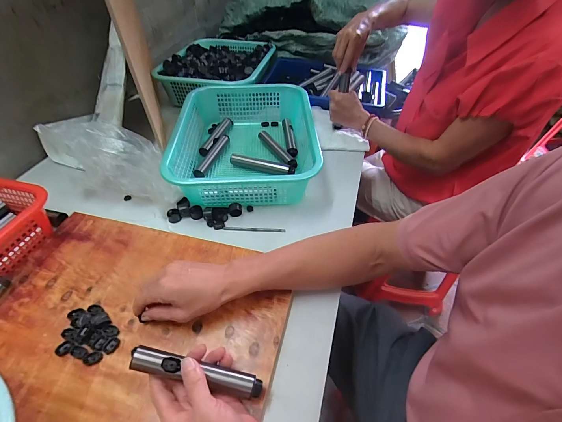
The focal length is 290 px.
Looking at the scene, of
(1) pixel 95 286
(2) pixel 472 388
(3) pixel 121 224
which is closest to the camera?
(2) pixel 472 388

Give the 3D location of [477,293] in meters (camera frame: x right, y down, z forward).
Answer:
(0.198, 0.083, 0.288)

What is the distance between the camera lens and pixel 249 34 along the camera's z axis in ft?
2.842

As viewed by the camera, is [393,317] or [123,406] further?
[393,317]

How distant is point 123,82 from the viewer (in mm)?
600

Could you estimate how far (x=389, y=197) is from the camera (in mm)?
756

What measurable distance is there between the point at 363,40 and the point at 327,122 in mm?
202

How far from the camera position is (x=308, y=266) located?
413 millimetres

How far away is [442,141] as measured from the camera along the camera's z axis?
1.867 ft

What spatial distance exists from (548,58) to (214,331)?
62.2cm

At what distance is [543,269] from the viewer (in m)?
0.217

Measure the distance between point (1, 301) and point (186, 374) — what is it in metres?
0.343

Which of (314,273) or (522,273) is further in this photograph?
(314,273)

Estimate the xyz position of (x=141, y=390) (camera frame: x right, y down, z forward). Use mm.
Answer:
(-172, 221, 352)

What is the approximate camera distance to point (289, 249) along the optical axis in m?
0.425

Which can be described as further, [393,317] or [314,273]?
[393,317]

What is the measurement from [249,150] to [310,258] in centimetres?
37.9

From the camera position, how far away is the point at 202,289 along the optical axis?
376 millimetres

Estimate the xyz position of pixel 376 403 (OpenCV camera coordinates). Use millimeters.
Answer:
(152, 306, 454)

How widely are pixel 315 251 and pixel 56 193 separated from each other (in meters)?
0.626

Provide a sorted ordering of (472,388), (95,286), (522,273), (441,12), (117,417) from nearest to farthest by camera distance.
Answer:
(522,273) → (472,388) → (117,417) → (95,286) → (441,12)

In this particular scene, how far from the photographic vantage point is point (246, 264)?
408 millimetres

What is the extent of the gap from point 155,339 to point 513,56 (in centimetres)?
68.8
